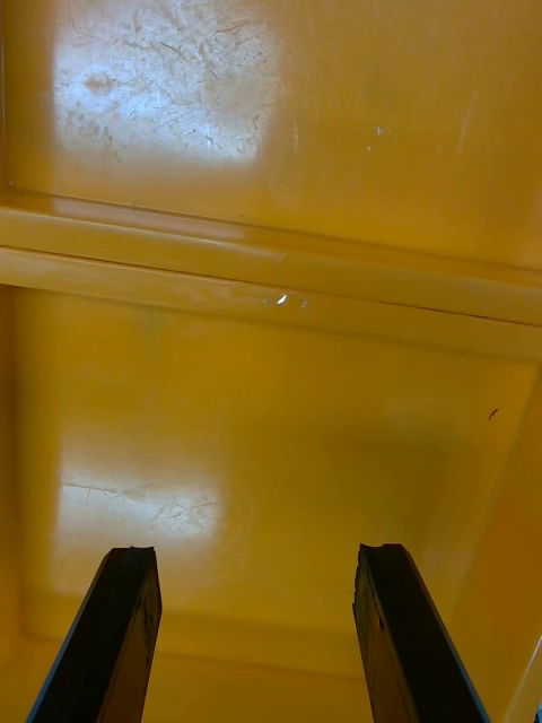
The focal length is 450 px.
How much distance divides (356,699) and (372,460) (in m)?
0.187

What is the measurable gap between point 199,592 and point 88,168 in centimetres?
27.3

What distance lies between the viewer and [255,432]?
0.869 feet

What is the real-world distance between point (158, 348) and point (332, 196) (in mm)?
125

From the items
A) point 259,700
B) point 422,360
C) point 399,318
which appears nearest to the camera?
point 399,318

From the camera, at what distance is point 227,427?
26.5 cm

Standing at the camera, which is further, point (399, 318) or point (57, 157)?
point (57, 157)

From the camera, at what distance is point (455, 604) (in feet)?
0.976

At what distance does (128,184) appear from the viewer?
0.746 ft

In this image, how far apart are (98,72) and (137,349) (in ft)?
0.459

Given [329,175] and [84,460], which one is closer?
[329,175]

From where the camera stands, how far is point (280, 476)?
273mm

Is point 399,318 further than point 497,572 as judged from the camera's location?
No

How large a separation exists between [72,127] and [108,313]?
0.095 meters

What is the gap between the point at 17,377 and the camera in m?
0.259

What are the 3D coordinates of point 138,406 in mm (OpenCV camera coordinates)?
(-72, 33, 262)

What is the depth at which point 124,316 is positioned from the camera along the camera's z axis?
24.7 centimetres

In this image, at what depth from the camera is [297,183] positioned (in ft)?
0.739

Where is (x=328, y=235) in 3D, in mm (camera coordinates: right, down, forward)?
(35, -60, 232)

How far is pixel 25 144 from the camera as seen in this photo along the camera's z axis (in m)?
0.223

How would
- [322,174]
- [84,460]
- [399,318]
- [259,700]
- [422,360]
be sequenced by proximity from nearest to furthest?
[399,318] < [322,174] < [422,360] < [84,460] < [259,700]

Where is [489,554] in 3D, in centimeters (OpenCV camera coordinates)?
(14.3, 12.7, 27.4)

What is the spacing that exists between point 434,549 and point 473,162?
23.3cm
